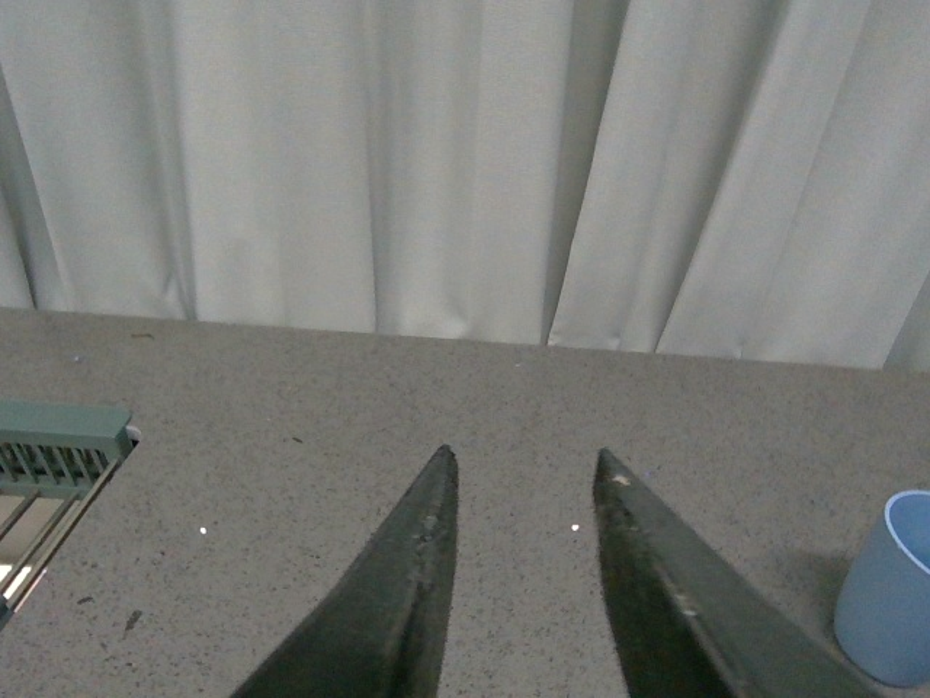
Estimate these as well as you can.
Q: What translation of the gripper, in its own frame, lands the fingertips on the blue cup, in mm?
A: right by 234, then down by 227, then forward by 138
